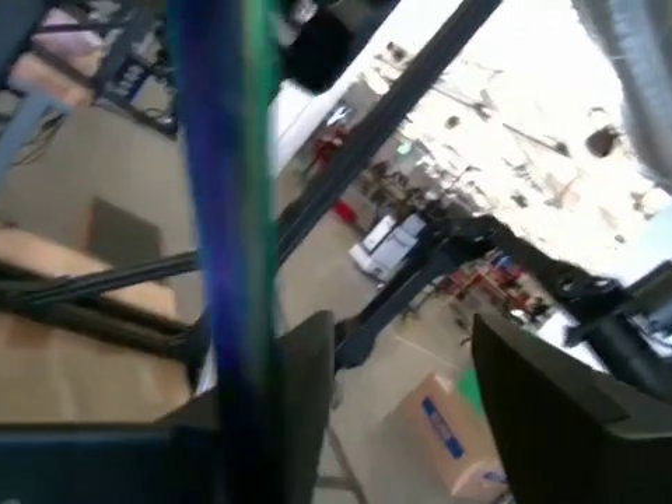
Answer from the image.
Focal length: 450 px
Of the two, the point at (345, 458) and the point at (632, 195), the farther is the point at (632, 195).
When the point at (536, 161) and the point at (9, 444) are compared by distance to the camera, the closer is the point at (9, 444).
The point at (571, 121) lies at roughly three hundred eighty centimetres from the camera.
